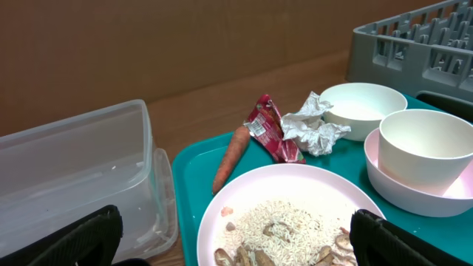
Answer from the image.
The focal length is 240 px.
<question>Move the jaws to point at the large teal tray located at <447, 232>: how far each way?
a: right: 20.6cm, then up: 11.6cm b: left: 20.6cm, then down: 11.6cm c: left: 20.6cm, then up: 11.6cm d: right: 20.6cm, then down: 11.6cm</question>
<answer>d</answer>
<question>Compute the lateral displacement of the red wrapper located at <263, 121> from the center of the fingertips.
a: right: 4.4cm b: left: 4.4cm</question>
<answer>a</answer>
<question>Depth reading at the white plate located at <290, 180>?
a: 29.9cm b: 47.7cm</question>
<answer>a</answer>
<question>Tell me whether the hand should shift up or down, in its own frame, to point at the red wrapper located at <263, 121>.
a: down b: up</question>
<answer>a</answer>
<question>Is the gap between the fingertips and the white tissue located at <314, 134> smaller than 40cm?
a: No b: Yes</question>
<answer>b</answer>
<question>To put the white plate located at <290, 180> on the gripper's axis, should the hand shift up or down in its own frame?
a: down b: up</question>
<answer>a</answer>
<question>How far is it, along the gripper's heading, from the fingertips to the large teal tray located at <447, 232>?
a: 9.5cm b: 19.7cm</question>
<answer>a</answer>
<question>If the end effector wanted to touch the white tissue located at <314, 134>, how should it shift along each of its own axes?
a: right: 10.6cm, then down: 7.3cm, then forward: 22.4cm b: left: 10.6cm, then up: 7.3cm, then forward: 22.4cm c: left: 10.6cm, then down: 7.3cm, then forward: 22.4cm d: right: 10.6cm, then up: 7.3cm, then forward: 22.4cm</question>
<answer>a</answer>
